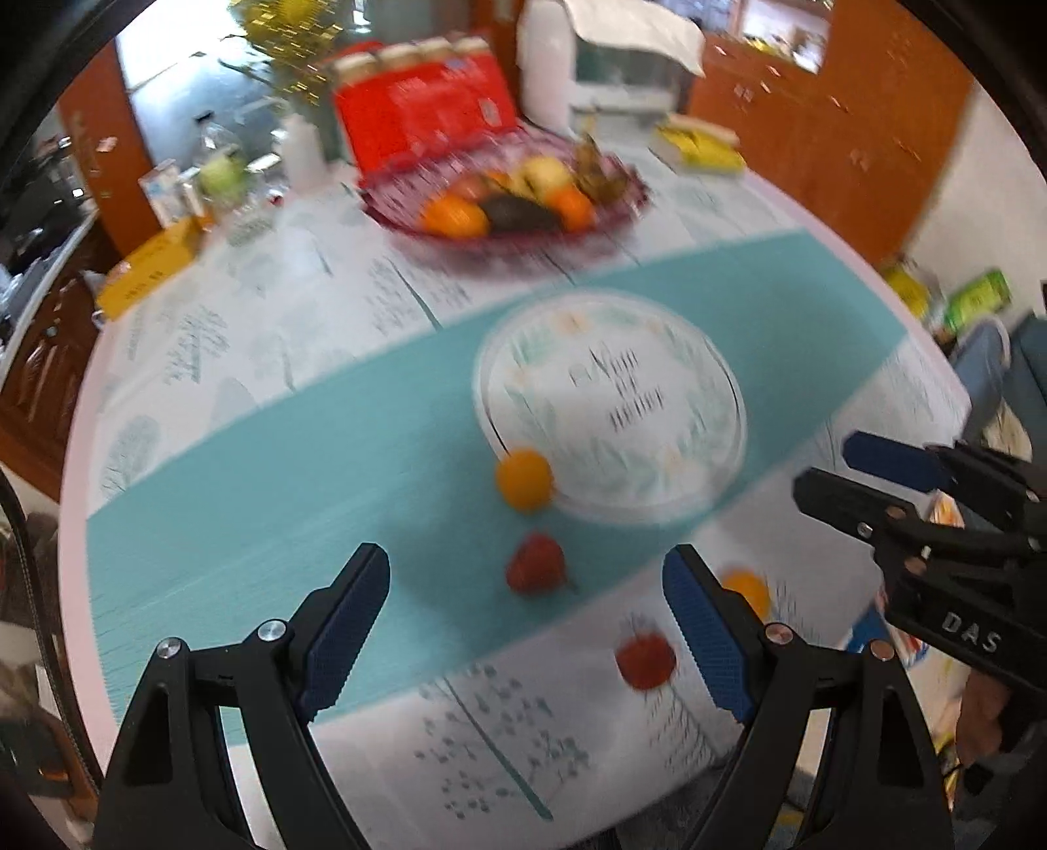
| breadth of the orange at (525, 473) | 3 centimeters |
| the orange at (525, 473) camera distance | 22 centimeters |
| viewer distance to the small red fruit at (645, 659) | 17 centimeters |
